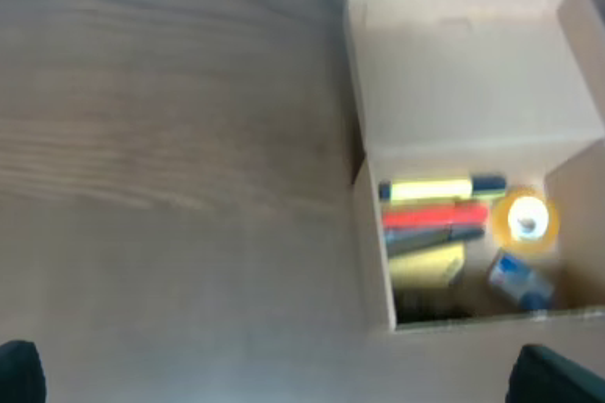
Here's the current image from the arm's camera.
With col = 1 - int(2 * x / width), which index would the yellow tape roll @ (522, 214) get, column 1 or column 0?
column 0
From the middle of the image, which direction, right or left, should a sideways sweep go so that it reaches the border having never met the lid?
left
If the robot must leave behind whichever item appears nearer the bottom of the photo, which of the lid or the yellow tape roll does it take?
the lid
